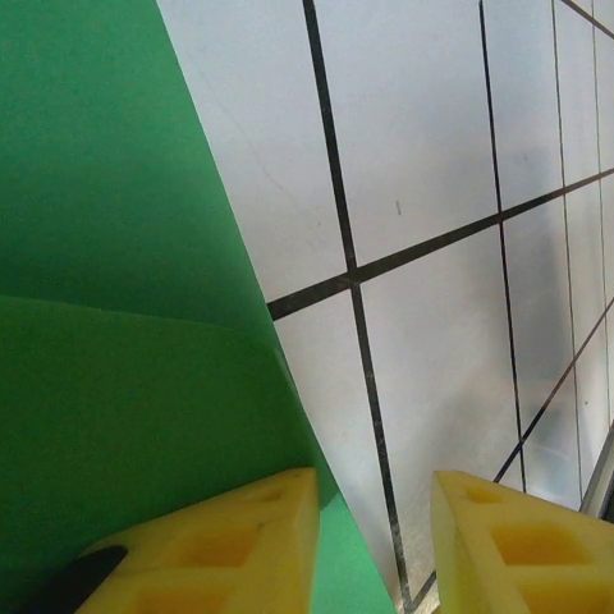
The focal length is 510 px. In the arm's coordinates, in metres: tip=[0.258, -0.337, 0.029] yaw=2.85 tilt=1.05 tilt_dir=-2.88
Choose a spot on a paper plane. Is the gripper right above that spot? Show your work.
Paper plane: at (100, 321)
Spot straight below the gripper: (336, 485)
Offset right in the image ≈ -0.043 m
Offset up in the image ≈ 0.033 m
Image right, in the arm's axes = (cos(yaw), sin(yaw)) = (cos(2.85), sin(2.85)) = (-0.958, 0.287)
Image up, in the arm's axes = (-sin(yaw), cos(yaw)) = (-0.287, -0.958)
Move = offset right · image right + offset up · image up = -0.043 · (-0.958, 0.287) + 0.033 · (-0.287, -0.958) = (0.032, -0.044) m
New position = tip + move = (0.258, -0.337) + (0.032, -0.044) = (0.290, -0.381) m
Distance to move = √(0.032² + (-0.044)²) = 0.054 m
Lined up (within 0.02 m)? 0.054 ≥ 0.02, so no
